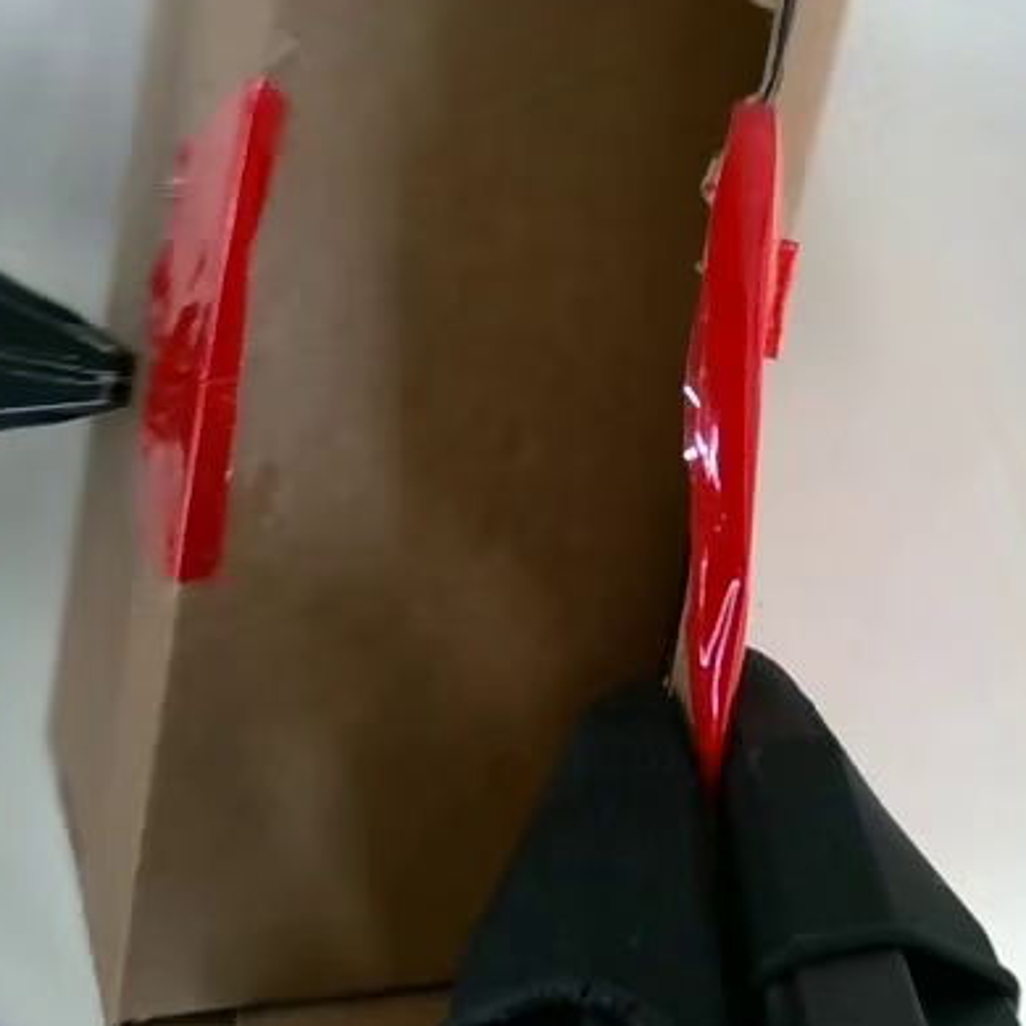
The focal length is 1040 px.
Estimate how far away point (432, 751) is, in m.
0.106
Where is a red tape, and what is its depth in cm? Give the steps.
Location: (719, 464)
Opposite edges: (688, 713), (768, 100)
Size in the image = √((768 − 688)² + (713 − 100)²) = 618 px
Real size ≈ 4.6 cm
Depth = focal length × real size ÷ size in the image = 1040 × 4.6 ÷ 618 = 7.7 cm
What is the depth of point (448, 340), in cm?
10.1
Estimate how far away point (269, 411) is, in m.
0.097
